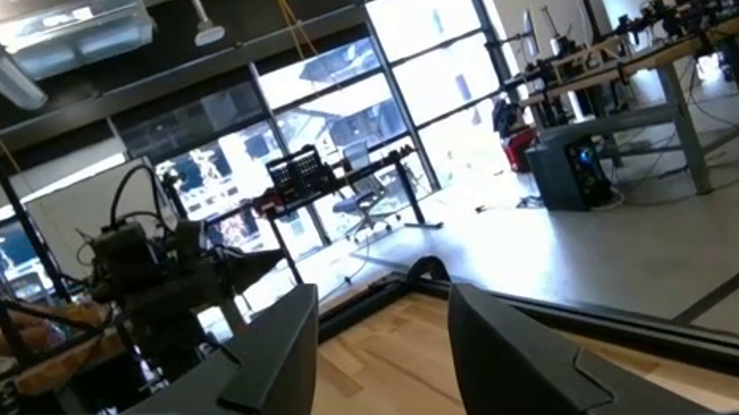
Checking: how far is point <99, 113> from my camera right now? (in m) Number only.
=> 4.52
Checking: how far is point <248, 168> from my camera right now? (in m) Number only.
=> 4.90
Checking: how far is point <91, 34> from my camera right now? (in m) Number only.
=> 4.14
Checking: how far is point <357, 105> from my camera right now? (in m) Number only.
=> 5.18
